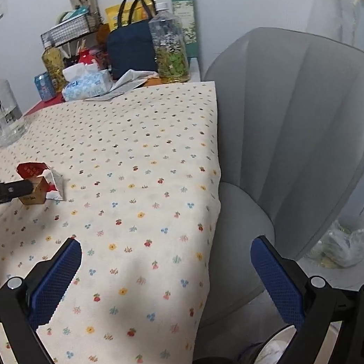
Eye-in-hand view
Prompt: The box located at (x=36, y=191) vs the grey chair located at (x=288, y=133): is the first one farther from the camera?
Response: No.

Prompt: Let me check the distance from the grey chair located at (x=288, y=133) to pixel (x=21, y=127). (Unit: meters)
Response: 0.675 m.

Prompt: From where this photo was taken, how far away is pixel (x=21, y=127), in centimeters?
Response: 45.0 cm.

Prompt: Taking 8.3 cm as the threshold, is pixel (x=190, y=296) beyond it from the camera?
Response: Yes.

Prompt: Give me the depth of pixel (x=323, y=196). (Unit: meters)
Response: 0.310 m.

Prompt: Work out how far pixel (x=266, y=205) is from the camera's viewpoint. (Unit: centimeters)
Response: 55.7 cm.

